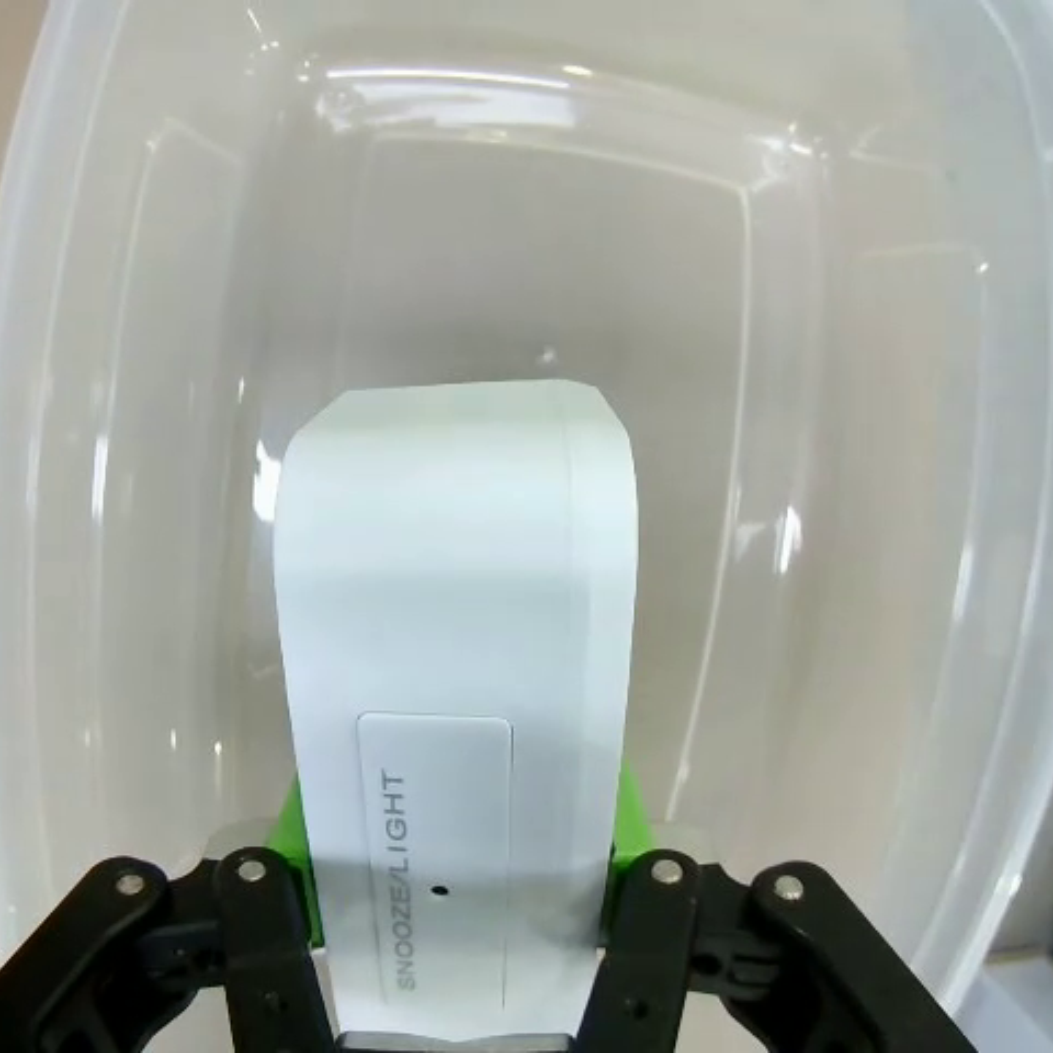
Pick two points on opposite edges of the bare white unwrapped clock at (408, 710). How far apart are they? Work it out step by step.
Actual size: about 4.2 cm
Edge pixels: (290, 710), (624, 710)
Size in pixels = 624 - 290 = 334 px
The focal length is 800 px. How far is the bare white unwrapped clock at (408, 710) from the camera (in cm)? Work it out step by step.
Distance = focal length * actual size / size in pixels = 800 * 4.2 / 334 = 10.1 cm
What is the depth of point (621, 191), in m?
0.207
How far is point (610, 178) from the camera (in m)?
0.207
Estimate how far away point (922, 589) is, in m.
0.219
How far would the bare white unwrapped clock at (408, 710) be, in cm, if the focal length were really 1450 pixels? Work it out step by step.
Distance = focal length * actual size / size in pixels = 1450 * 4.2 / 334 = 18.2 cm
